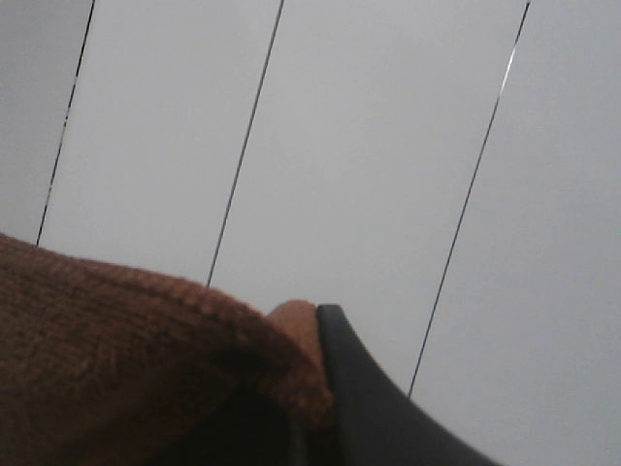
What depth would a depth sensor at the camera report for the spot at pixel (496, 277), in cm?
Estimated at 74.2 centimeters.
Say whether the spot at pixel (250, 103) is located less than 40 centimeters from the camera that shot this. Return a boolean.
false
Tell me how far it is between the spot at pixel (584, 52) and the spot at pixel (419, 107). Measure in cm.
roughly 23.4 centimeters
